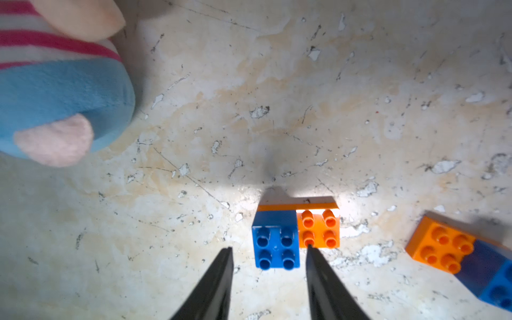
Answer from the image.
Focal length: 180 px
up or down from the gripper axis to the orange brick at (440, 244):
down
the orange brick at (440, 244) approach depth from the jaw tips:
26 mm
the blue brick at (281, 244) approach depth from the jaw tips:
13 mm
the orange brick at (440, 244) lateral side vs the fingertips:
right
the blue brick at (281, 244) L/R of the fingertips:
right
